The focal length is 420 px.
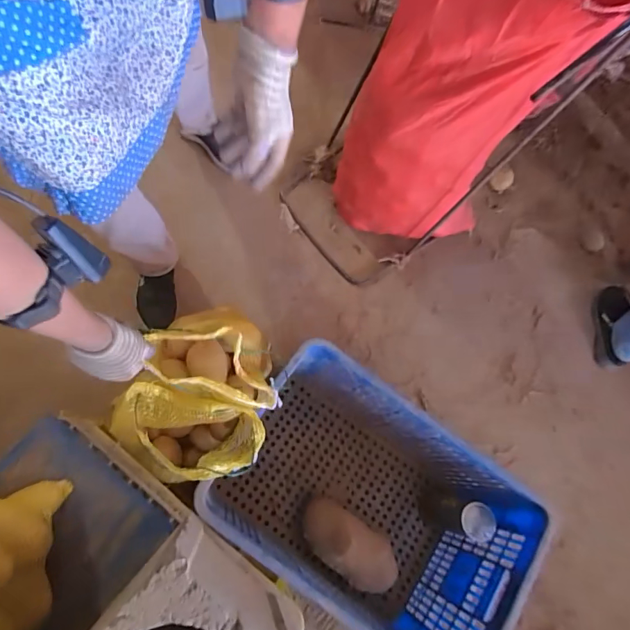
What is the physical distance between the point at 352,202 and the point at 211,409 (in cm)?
64.5

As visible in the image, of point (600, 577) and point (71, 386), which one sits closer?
point (71, 386)

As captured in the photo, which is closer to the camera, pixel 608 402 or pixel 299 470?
pixel 299 470

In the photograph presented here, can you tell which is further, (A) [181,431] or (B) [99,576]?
(A) [181,431]

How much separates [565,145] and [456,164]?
0.751m

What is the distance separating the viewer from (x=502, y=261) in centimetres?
120.3

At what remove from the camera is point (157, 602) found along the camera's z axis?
33.5 centimetres

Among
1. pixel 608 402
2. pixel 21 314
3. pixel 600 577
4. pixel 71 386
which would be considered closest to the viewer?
pixel 21 314

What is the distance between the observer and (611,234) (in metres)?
1.301

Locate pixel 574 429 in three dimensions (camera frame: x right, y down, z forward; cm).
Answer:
(62.5, 28.5, 108.0)

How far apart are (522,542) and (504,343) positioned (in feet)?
1.740

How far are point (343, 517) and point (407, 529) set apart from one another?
186 millimetres

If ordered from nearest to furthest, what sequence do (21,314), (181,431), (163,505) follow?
(21,314) → (163,505) → (181,431)

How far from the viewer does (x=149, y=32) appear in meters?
0.577

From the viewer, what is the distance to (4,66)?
16.86 inches

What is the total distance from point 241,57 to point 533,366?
100.4cm

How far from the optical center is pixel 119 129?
1.871 feet

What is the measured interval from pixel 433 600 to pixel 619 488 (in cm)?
58.1

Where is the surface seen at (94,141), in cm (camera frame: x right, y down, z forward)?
(-29.2, -22.6, 53.8)

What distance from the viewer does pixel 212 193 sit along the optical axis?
1.088 metres

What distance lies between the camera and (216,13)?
0.367 meters

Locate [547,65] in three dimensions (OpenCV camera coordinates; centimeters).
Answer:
(33.0, -35.7, 66.5)

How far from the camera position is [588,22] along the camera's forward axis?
552 millimetres
